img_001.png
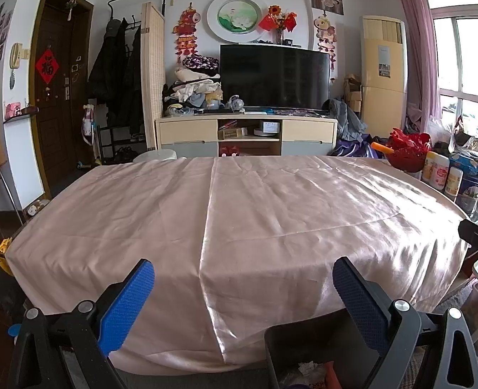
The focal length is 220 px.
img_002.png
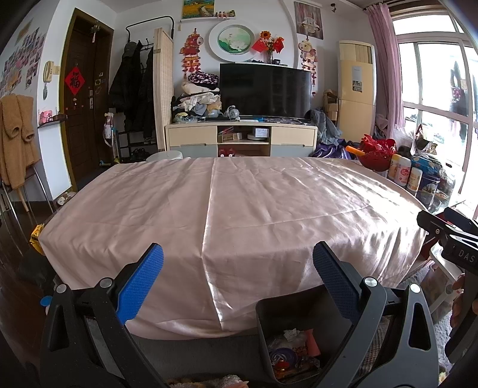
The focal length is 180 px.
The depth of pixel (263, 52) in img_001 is 1.74 m.
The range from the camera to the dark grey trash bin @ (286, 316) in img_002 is 0.39 m.
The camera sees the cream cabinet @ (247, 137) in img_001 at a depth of 1.75 m.
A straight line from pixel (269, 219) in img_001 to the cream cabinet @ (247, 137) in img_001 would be 1.49 m long.
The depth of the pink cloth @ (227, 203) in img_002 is 0.37 m.
